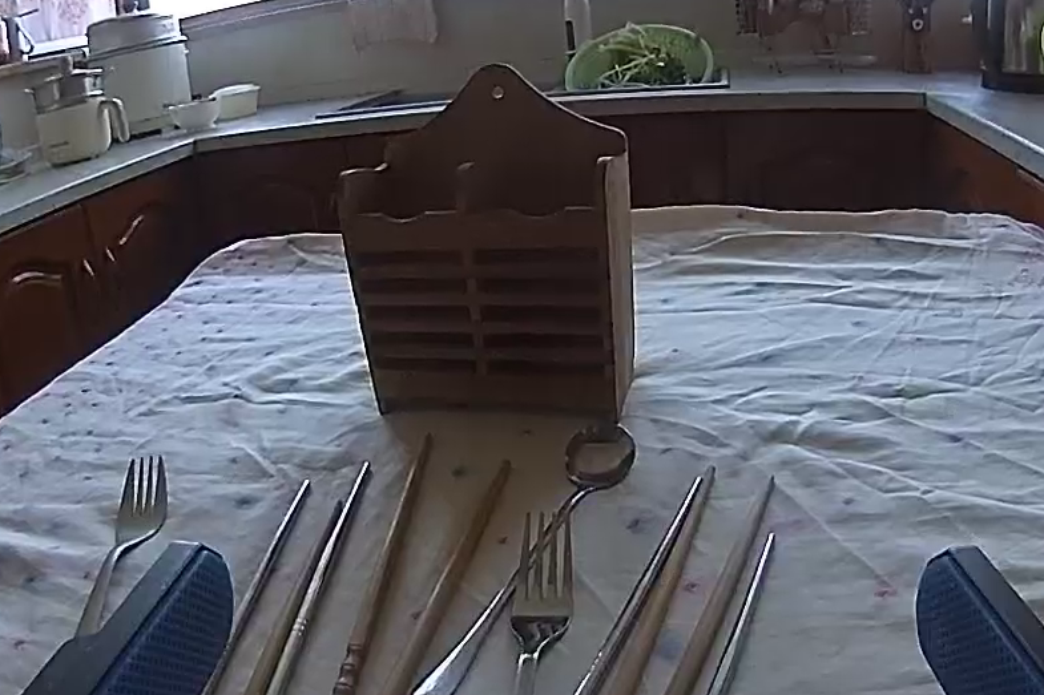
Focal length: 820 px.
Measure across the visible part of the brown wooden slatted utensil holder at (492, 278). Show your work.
True span ~ 19.2 cm
Edges: (481, 70), (491, 410)
Span in pixels = sqrt((491 - 481)**2 + (410 - 70)**2) = 340 px
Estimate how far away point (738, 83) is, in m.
1.496
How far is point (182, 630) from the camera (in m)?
0.089
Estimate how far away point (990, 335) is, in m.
0.484
